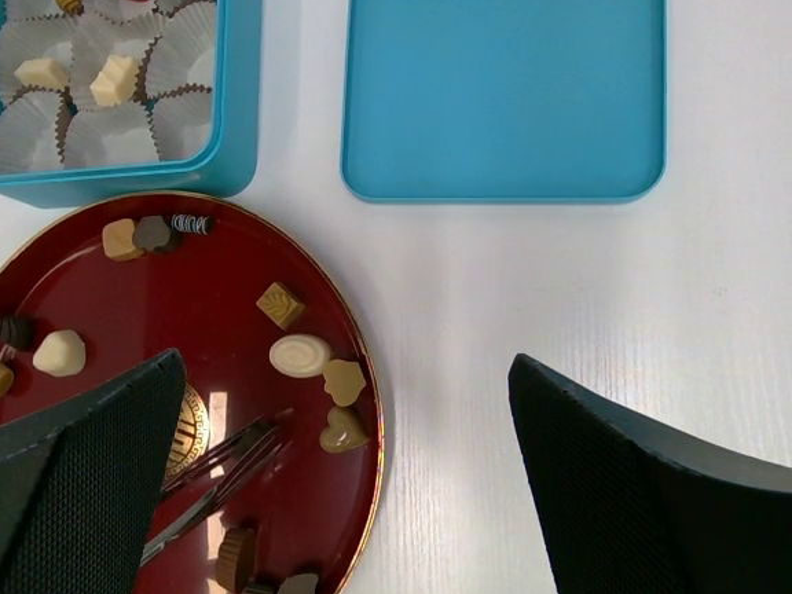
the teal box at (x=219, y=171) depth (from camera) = 32.4 cm
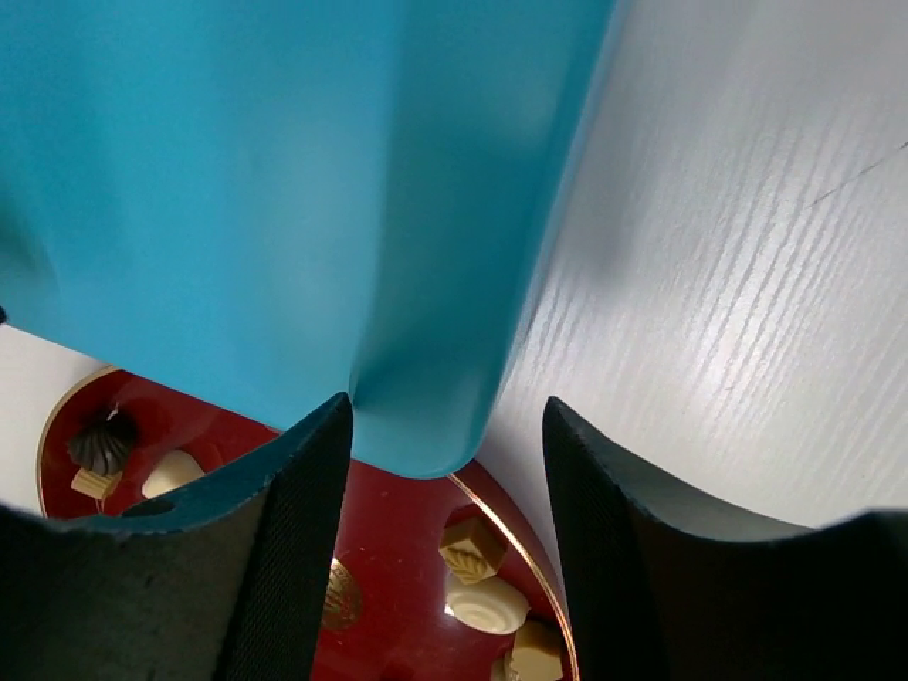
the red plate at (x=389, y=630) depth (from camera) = 29.8 cm
